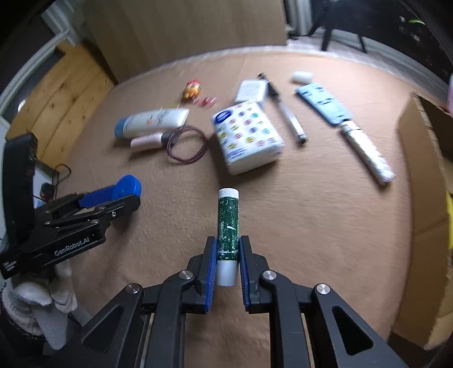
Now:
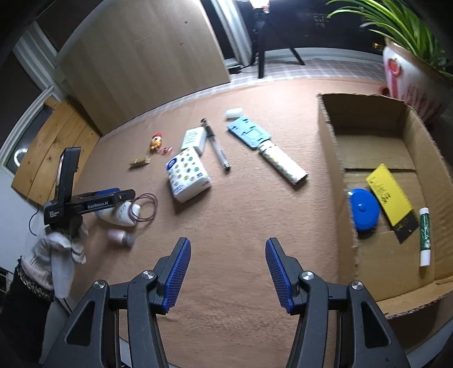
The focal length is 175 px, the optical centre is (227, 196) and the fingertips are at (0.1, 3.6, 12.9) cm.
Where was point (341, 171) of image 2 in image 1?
[444, 189]
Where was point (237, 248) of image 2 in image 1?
[312, 255]
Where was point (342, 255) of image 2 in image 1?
[412, 278]
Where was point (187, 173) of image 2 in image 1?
[250, 134]
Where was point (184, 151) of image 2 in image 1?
[243, 104]
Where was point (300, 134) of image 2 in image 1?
[379, 125]
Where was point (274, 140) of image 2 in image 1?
[355, 122]
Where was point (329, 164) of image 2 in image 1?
[411, 171]
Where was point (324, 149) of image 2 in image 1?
[404, 152]
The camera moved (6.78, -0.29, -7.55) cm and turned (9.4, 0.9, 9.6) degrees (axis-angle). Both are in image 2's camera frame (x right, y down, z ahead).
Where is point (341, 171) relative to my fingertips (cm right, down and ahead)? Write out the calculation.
Same point in image 1: (444, 189)
Lens distortion: too large to triangulate
Depth by eye ≈ 13.1 cm
Right of the camera ≈ 10.2 cm
Down from the camera ≈ -2.2 cm
Offset = (right, down, depth) − fingertips = (10.2, -2.2, 13.1) − (0.1, 3.6, 12.9) = (10.1, -5.8, 0.2) cm
If I closed now, would that point be between the fingertips? no
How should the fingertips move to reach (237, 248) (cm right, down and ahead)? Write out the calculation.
Same point in image 1: (312, 255)
Lens distortion: too large to triangulate
Depth by eye ≈ 19.7 cm
Right of the camera ≈ 1.2 cm
Down from the camera ≈ 6.2 cm
Offset = (right, down, depth) − fingertips = (1.2, 6.2, 19.7) − (0.1, 3.6, 12.9) = (1.1, 2.6, 6.8) cm
If I closed now, would that point be between the fingertips? no
